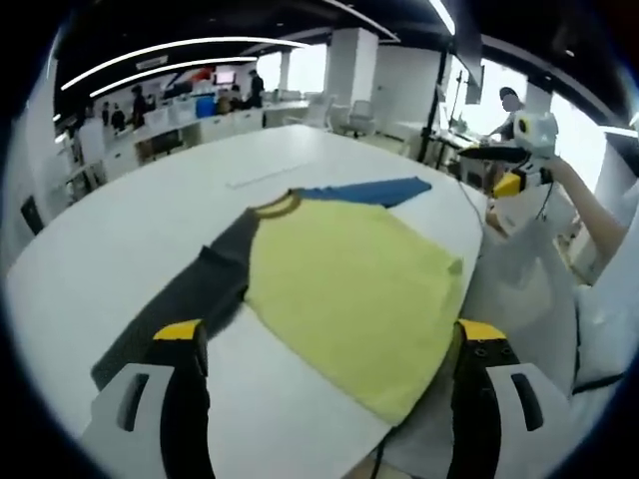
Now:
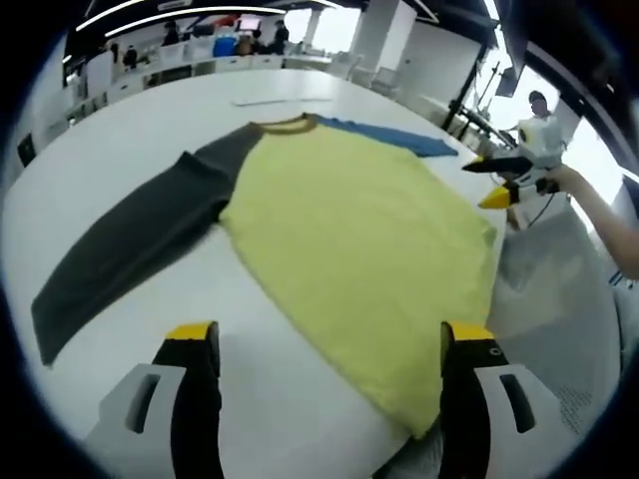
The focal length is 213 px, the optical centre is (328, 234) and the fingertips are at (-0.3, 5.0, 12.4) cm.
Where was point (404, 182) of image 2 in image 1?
[377, 240]
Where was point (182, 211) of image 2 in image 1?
[216, 296]
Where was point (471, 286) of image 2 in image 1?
[438, 315]
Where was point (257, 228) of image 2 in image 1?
[271, 302]
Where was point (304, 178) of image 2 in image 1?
[297, 257]
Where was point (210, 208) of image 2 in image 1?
[236, 292]
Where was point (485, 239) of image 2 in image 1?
[450, 271]
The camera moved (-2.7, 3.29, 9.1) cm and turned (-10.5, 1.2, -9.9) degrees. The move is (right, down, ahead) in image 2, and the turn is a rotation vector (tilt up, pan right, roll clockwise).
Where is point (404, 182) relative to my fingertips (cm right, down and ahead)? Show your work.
Match in image 1: (377, 240)
Lens distortion: too large to triangulate
Depth ~ 29.8 cm
Right of the camera ~ 11.5 cm
Down from the camera ~ -7.9 cm
From the fingertips = (right, down, depth) - fingertips = (11.5, -7.9, 29.8) - (-0.3, 5.0, 12.4) = (11.8, -12.9, 17.4) cm
Between the fingers? no
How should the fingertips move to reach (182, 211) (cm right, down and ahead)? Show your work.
Match in image 1: (216, 296)
Lens distortion: too large to triangulate
Depth ~ 17.0 cm
Right of the camera ~ -14.2 cm
Down from the camera ~ -2.3 cm
From the fingertips = (right, down, depth) - fingertips = (-14.2, -2.3, 17.0) - (-0.3, 5.0, 12.4) = (-13.9, -7.3, 4.6) cm
Between the fingers? no
